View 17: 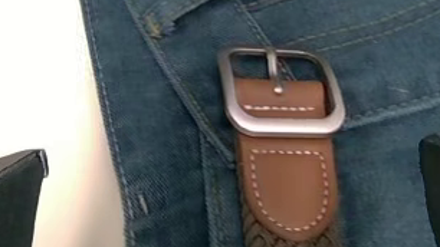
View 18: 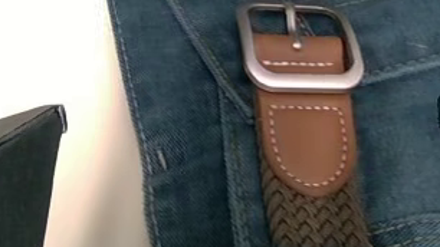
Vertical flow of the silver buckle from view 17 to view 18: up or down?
Up
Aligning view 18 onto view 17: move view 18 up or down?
Down
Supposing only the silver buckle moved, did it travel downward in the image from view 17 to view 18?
No
